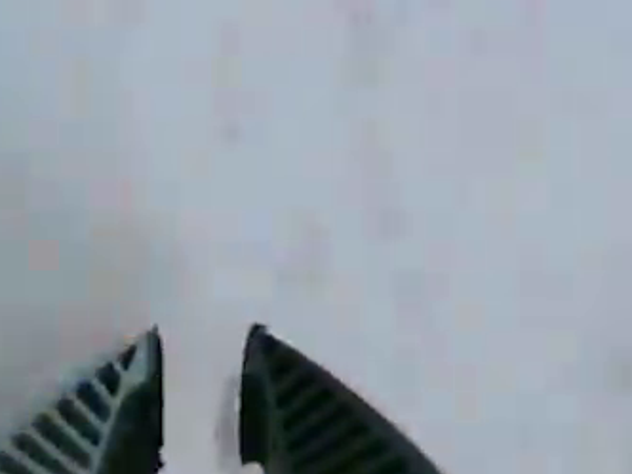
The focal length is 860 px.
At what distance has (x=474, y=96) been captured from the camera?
16.6cm

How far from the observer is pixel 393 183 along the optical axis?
16.0 cm

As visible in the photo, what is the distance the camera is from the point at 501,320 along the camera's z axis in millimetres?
159

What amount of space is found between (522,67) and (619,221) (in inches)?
1.33

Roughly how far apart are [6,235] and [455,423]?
0.09 metres

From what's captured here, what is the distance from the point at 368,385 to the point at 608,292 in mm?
48

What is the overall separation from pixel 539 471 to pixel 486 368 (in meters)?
0.02

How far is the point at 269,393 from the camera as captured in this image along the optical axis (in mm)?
113

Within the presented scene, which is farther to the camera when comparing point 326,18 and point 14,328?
point 326,18

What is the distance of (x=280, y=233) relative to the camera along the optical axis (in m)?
0.15

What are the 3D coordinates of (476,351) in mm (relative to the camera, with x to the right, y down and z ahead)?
(28, 20, 157)

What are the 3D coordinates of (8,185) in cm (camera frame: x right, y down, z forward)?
(-5.4, -0.9, 14.7)

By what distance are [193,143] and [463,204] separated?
0.05 metres

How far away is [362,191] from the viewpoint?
0.521 feet

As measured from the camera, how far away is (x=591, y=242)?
0.542 feet

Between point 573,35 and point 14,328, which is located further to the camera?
point 573,35

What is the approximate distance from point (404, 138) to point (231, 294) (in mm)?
44

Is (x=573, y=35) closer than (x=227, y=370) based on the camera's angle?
No

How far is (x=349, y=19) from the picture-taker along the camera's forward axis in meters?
0.16

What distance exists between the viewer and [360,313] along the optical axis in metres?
0.15

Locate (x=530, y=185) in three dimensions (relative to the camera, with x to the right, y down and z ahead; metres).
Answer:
(0.039, -0.010, 0.165)
